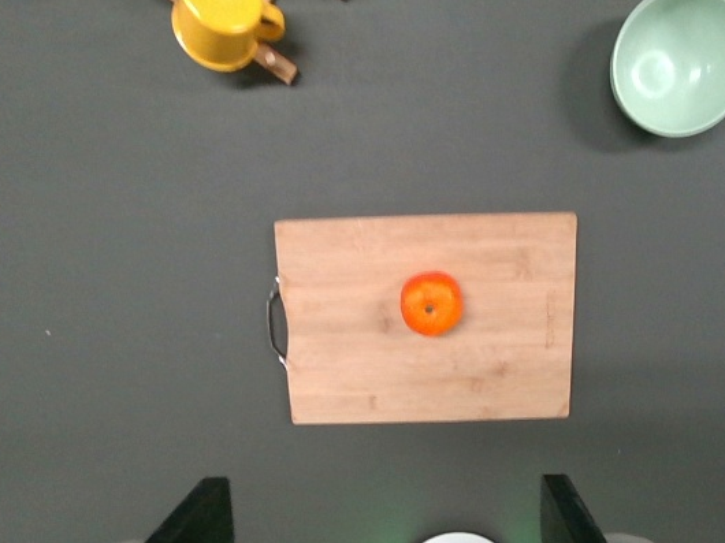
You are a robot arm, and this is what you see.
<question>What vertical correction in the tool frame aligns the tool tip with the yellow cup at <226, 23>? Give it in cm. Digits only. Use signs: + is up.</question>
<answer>27.7</answer>
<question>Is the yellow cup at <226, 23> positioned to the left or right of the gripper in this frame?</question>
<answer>left</answer>
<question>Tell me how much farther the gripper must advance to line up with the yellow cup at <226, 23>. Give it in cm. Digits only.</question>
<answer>30.3</answer>
